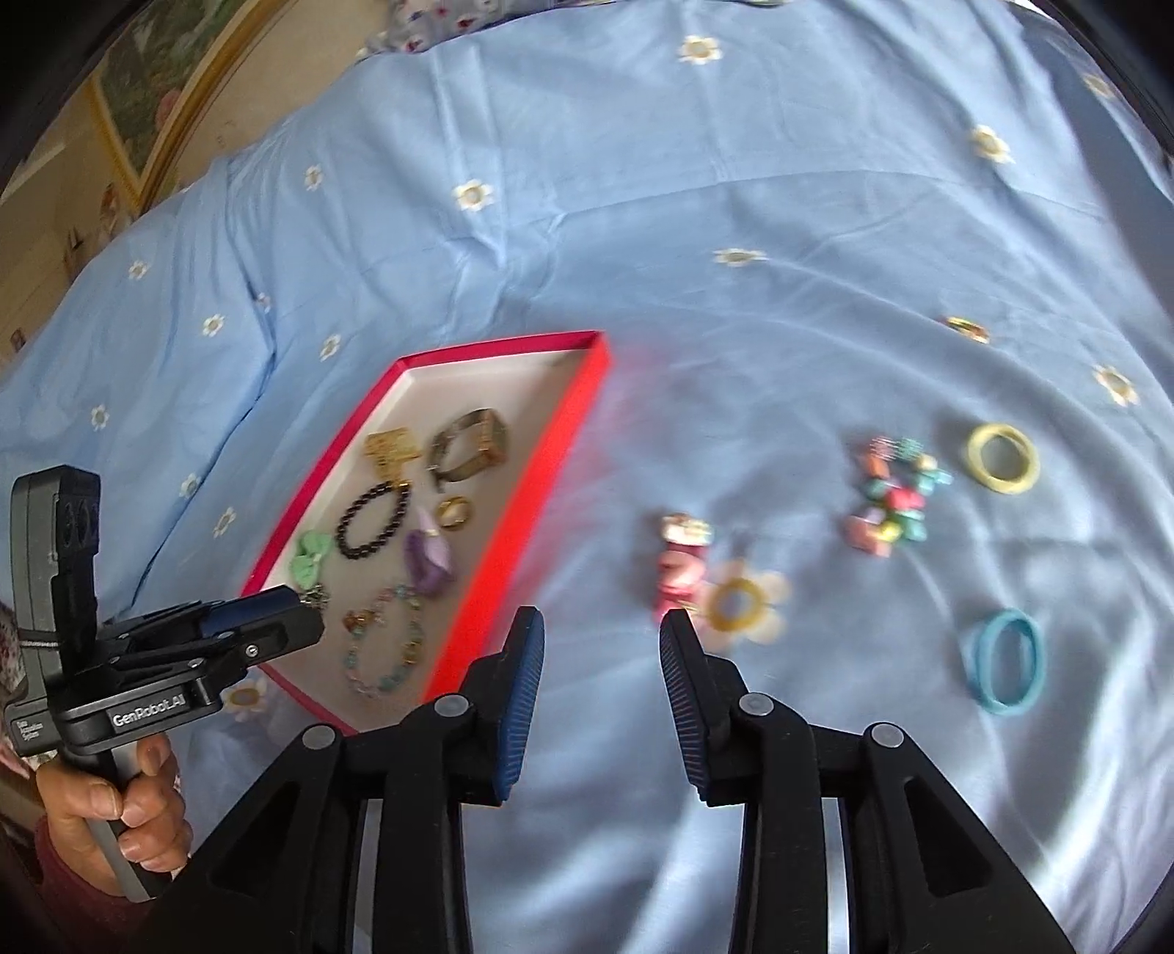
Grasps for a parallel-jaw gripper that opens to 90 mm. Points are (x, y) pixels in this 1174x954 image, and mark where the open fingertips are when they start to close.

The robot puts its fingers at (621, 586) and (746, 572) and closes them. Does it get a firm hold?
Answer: Yes

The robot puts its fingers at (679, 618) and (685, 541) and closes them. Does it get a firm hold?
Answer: No

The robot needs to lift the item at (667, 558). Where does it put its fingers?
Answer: [[638, 583], [728, 570]]

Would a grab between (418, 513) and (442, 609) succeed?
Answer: Yes

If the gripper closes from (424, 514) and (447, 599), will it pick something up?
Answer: Yes

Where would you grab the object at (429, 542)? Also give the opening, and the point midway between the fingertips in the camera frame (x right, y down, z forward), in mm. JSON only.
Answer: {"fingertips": [[417, 525], [442, 594]], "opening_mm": 59, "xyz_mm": [-95, 30, 240]}

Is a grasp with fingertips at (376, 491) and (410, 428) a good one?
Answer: Yes

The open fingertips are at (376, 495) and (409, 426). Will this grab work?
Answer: Yes

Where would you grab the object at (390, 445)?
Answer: [[355, 483], [443, 423]]

